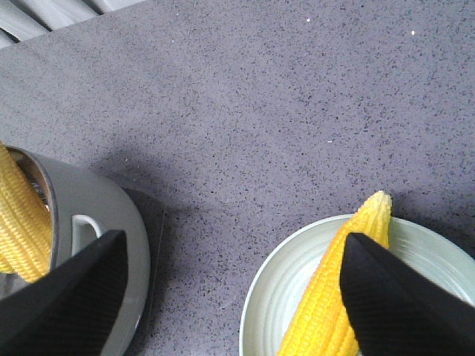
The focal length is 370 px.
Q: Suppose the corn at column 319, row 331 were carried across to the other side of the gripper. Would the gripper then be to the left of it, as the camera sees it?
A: no
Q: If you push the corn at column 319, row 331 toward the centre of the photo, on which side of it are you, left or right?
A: right
